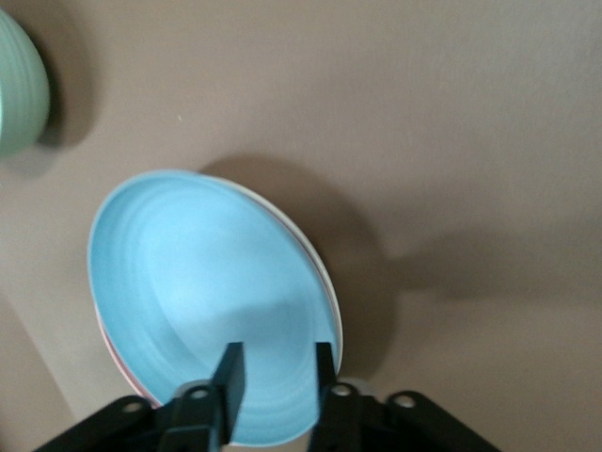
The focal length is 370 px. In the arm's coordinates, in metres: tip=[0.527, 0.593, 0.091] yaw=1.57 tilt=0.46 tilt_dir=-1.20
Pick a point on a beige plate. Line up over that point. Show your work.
Beige plate: at (333, 302)
Spot straight below the gripper: (334, 293)
Error right in the image ≈ 0.012 m
Error up in the image ≈ 0.012 m (measured parallel to the ground, though from here the point appears below the landing spot)
Image right, in the arm's axes = (cos(yaw), sin(yaw)) = (cos(1.57), sin(1.57)) = (0.001, 1.000)
Image up, in the arm's axes = (-sin(yaw), cos(yaw)) = (-1.000, 0.001)
Move = error right · image right + error up · image up = 0.012 · (0.001, 1.000) + 0.012 · (-1.000, 0.001) = (-0.012, 0.012) m
Goal = tip + move = (0.527, 0.593) + (-0.012, 0.012) = (0.515, 0.605) m
Length of the move = √((-0.012)² + 0.012²) = 0.017 m
Lined up already (within 0.02 m)? 0.017 < 0.02, so yes
